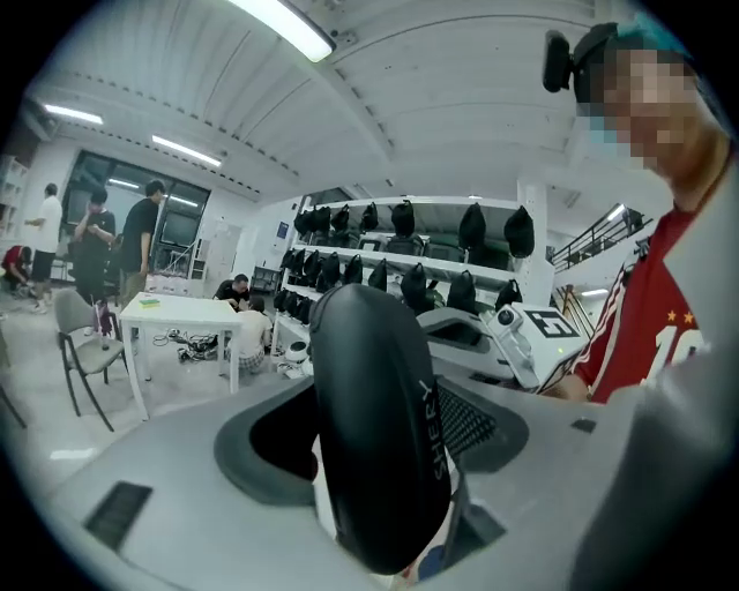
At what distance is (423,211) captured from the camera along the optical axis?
1213 millimetres

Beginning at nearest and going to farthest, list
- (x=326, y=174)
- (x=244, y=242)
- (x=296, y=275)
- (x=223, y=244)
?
(x=296, y=275), (x=326, y=174), (x=223, y=244), (x=244, y=242)

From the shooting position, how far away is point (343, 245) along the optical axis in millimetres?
1584

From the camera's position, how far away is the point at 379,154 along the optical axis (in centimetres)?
167.4

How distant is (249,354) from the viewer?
150.9 centimetres

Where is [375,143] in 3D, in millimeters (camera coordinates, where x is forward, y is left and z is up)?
(1512, -19, 1589)

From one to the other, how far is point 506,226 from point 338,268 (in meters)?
1.158

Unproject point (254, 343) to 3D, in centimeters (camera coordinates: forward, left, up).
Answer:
(156.9, 124.4, -52.6)

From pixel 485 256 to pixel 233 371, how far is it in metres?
1.970

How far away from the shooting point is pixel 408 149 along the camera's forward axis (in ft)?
5.642

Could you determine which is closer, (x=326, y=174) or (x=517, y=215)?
(x=517, y=215)

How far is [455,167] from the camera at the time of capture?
1792mm

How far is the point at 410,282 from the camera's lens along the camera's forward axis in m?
0.964

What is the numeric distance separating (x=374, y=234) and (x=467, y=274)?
90.6cm

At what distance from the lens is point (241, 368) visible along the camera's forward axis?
1.500 meters

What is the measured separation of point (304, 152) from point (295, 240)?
62.67 inches

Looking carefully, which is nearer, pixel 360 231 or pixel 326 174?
pixel 360 231
